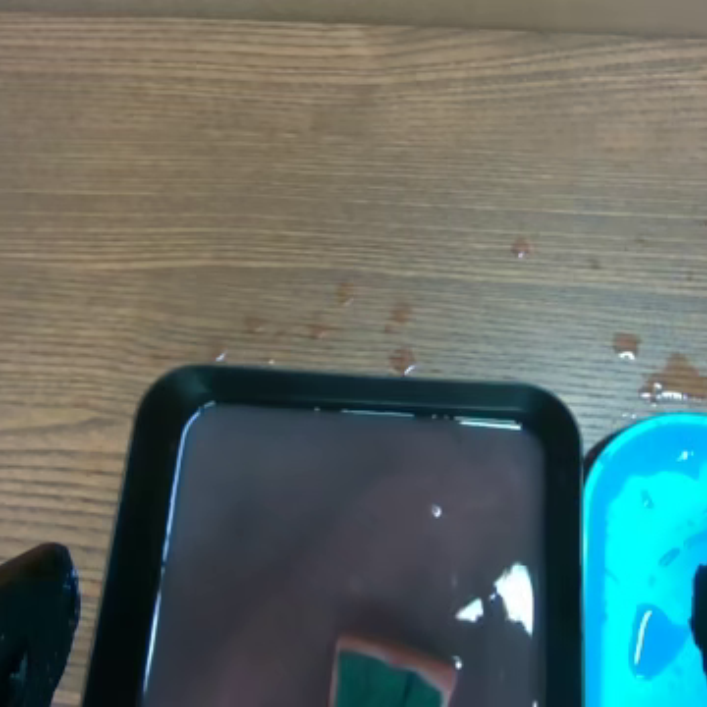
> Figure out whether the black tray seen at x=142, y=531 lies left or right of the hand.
Left
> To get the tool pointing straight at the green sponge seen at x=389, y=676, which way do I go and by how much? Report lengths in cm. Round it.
0 cm right; 14 cm down
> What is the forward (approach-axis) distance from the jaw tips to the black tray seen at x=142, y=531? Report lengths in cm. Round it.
14 cm
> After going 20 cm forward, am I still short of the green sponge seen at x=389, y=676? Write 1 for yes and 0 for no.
0
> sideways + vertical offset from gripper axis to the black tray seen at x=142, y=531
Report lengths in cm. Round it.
10 cm left; 12 cm down
